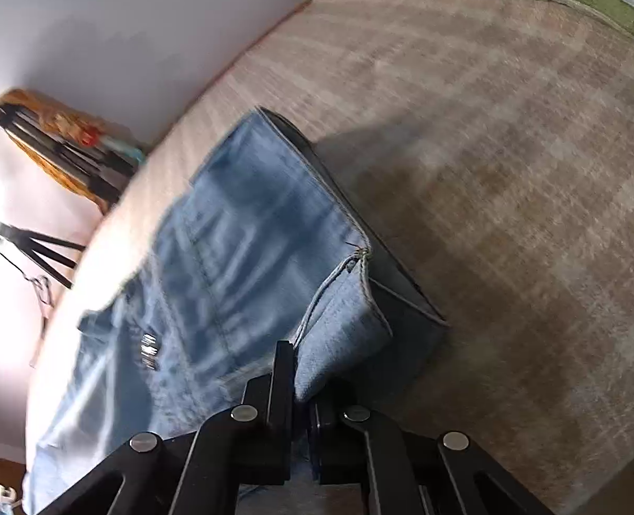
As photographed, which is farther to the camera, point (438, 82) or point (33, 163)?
point (33, 163)

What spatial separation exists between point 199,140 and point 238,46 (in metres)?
0.27

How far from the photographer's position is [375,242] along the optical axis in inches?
5.85

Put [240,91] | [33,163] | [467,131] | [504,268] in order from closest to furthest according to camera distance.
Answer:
[504,268] < [467,131] < [240,91] < [33,163]

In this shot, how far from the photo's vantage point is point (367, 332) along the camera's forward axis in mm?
92

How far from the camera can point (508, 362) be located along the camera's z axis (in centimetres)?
10.0

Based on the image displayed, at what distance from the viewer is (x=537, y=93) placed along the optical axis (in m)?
0.13

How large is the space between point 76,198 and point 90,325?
1.326 ft

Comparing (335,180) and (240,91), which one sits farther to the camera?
(240,91)

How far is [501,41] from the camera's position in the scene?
0.528 ft

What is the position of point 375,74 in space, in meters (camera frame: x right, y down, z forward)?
(0.047, -0.139, 0.215)

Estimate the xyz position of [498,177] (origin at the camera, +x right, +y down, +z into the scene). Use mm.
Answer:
(87, -38, 132)

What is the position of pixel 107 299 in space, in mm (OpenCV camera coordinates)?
(-246, 49, 319)

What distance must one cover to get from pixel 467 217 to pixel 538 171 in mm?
45

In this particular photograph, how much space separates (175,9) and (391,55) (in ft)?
1.36

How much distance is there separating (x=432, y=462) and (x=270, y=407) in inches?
1.86

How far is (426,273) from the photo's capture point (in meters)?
0.14

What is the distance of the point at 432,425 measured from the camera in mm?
106

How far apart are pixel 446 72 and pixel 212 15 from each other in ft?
1.49

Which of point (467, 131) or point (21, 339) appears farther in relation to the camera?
point (21, 339)

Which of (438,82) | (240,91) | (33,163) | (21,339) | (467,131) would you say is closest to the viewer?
(467,131)

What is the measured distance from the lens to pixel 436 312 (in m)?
0.12

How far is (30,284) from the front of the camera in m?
0.55
